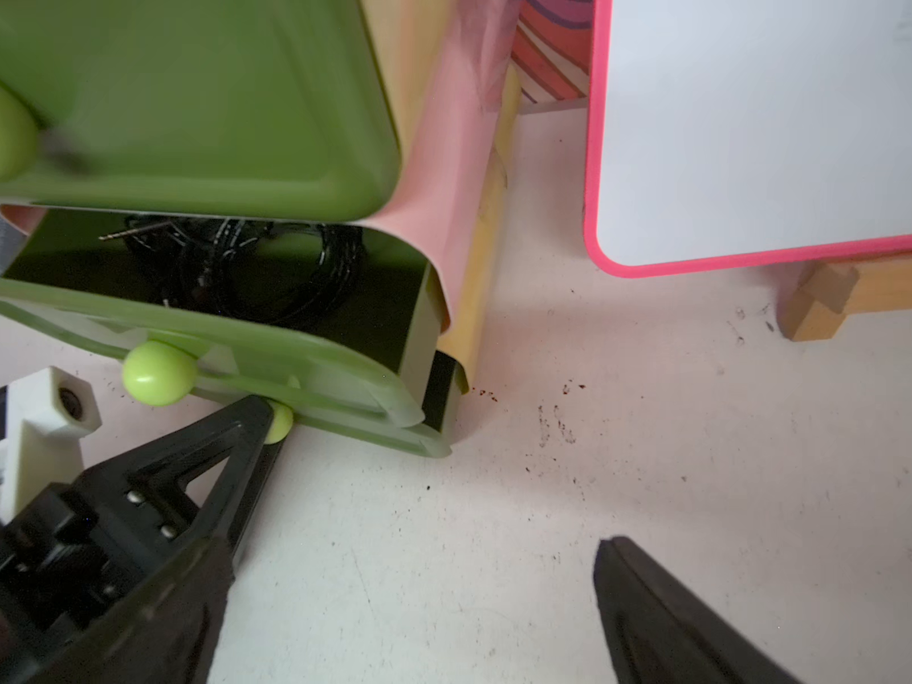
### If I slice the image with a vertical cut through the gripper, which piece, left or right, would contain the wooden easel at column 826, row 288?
right

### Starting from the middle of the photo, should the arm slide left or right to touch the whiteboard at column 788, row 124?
right

